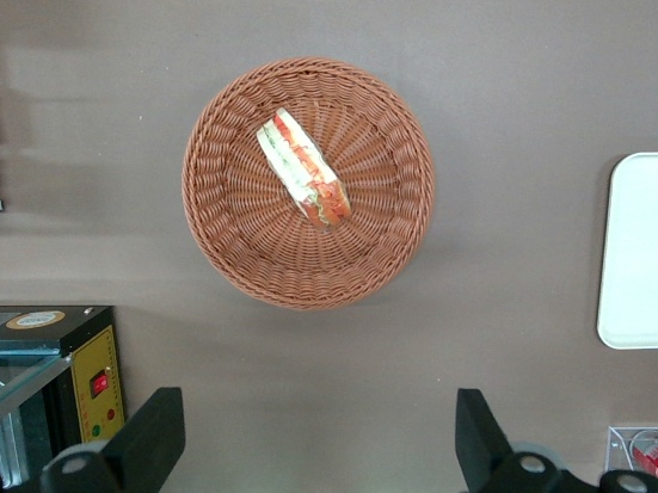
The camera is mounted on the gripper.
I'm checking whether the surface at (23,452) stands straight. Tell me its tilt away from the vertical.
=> 82°.
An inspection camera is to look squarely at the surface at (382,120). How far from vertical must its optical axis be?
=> 53°.
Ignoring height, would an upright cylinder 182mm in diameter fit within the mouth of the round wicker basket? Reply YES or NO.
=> YES.
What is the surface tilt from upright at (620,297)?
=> 90°.
